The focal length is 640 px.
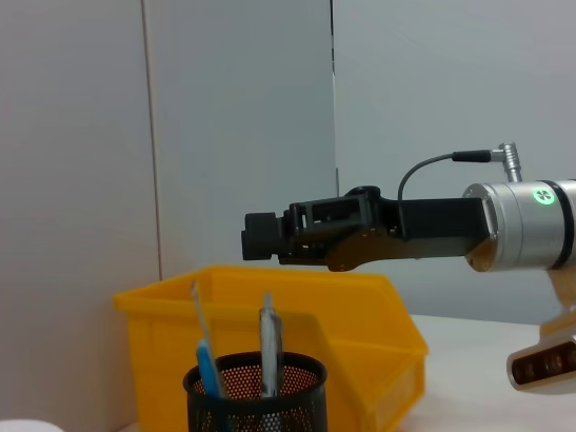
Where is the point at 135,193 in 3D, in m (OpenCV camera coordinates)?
(-0.134, -0.020, 0.562)

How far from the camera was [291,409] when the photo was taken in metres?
0.34

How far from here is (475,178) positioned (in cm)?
88.5

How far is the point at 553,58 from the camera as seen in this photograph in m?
0.84

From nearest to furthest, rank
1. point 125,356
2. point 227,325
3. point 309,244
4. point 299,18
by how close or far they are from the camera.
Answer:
1. point 309,244
2. point 227,325
3. point 125,356
4. point 299,18

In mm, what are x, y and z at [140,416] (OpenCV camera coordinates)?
(-121, 165, 531)

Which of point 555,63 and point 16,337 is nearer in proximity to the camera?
point 16,337

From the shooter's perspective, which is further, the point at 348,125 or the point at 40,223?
the point at 348,125

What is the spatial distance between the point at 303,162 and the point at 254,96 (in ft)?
0.48

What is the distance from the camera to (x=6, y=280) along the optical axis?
0.45 m

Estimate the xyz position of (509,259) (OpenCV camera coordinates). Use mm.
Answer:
(139, 27, 409)

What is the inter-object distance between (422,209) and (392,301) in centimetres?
15.7

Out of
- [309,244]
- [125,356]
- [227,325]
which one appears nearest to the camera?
[309,244]

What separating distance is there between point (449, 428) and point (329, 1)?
618 mm

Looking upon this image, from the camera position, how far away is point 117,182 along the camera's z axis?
1.782ft

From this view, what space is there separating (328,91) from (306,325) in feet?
1.80

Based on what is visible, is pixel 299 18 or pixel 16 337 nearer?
pixel 16 337

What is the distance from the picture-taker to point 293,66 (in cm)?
81.9

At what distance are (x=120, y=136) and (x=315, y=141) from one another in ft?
1.26

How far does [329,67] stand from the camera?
918mm

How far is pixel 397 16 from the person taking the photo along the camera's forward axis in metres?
0.90

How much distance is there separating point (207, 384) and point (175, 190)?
285 millimetres

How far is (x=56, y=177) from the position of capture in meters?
0.48
